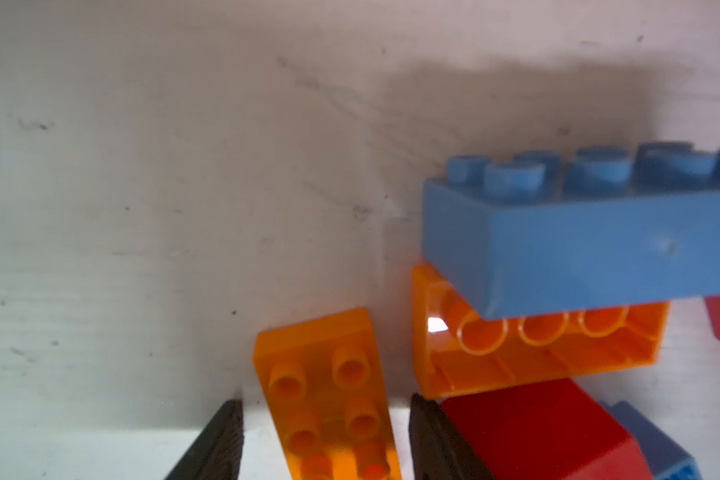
Which way is the blue brick at x=609, y=230 from the hand, and how far along each of the hand's axes?
a: 48 millimetres to the left, then 64 millimetres down, then 13 millimetres back
b: 48 millimetres to the right, then 64 millimetres up, then 13 millimetres back
c: 48 millimetres to the right, then 64 millimetres down, then 13 millimetres back
d: 48 millimetres to the left, then 64 millimetres up, then 13 millimetres back
=> b: 48 millimetres to the right, then 64 millimetres up, then 13 millimetres back
In the wrist camera image, what side-to-side and up-down translation aligns the tool tip with the orange lego at x=485, y=360?
a: 43 millimetres to the right, then 20 millimetres up
b: 43 millimetres to the left, then 20 millimetres up
=> a: 43 millimetres to the right, then 20 millimetres up
